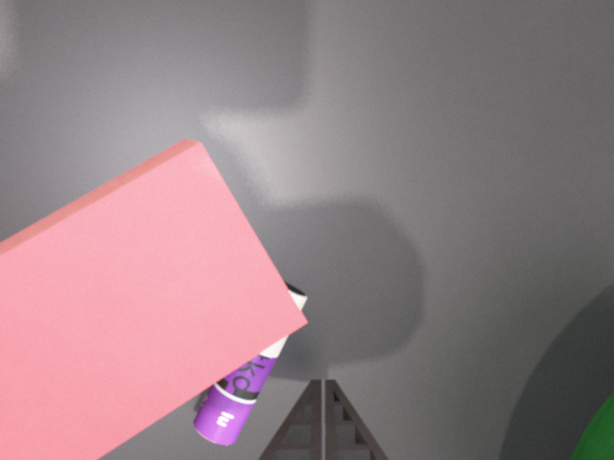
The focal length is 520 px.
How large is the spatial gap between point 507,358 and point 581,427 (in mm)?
52

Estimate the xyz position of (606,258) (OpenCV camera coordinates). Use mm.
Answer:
(115, 11, 198)

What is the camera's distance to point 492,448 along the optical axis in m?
0.199

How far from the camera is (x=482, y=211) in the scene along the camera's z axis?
17.9cm

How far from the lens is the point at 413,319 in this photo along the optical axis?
0.180 meters

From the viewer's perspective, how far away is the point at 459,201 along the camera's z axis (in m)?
0.176

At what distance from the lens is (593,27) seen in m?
0.179

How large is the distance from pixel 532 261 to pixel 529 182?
29mm

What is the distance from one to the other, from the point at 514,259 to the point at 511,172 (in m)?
0.031

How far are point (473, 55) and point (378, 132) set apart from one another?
4.1 cm

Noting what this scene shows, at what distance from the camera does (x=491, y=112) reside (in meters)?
0.174

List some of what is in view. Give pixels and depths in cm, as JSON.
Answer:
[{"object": "block", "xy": [130, 308], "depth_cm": 9.4}, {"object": "battery", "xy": [238, 392], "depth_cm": 15.1}]

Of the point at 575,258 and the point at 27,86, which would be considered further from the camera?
the point at 575,258

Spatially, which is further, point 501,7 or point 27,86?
point 501,7

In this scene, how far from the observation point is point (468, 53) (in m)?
0.168

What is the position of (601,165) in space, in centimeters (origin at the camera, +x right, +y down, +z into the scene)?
(10.8, -2.4, 19.0)

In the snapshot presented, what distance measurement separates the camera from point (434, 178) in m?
0.172

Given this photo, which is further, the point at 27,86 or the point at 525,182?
the point at 525,182
